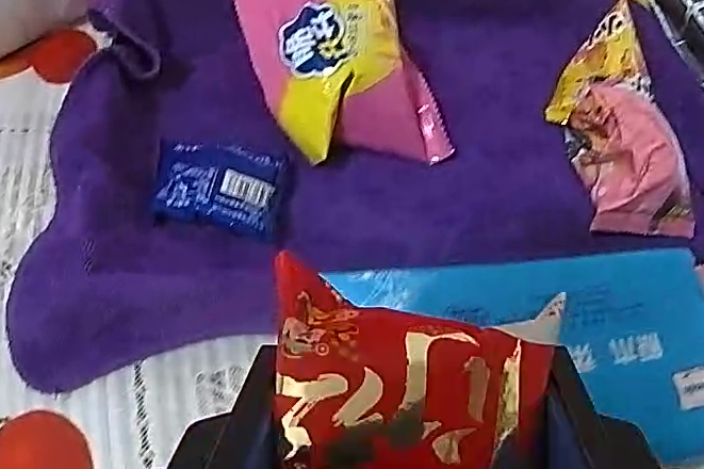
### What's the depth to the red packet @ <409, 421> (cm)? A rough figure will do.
9

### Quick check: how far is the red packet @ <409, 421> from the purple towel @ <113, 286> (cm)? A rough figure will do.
16

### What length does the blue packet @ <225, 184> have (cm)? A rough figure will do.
6

